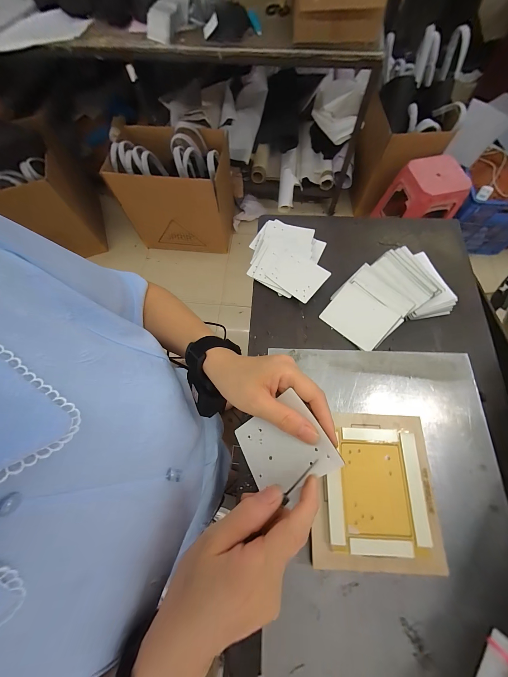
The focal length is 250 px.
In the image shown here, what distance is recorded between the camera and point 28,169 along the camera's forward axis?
4.162ft

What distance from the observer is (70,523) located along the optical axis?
0.173m

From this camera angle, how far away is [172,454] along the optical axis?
255 mm

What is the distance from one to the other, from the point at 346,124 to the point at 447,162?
65.1 cm

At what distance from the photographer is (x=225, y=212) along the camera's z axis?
1611mm

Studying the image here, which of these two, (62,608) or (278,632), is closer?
(62,608)

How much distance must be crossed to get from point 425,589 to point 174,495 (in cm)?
32.6

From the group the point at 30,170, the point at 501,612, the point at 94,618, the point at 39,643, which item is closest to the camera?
the point at 39,643

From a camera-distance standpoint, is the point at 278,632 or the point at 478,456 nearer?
the point at 278,632

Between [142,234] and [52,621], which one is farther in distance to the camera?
[142,234]

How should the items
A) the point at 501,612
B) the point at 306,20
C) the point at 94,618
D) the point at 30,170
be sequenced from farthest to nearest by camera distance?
1. the point at 30,170
2. the point at 306,20
3. the point at 501,612
4. the point at 94,618

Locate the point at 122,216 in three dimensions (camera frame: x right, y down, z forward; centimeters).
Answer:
(-96.2, -89.4, 179.6)

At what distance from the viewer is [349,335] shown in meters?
0.435

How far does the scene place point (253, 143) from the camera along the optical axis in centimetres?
167.6

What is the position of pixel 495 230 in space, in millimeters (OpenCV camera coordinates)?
(1449, -648, 1473)

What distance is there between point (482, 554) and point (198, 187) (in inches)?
57.24

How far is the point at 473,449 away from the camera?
0.346m

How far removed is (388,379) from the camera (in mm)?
386

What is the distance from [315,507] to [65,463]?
0.610 feet

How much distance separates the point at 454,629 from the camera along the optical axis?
0.283 meters

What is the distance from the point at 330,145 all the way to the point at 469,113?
0.693 meters

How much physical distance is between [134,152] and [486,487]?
5.669 ft

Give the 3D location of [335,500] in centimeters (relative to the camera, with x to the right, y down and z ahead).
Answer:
(10.3, 20.6, 31.3)
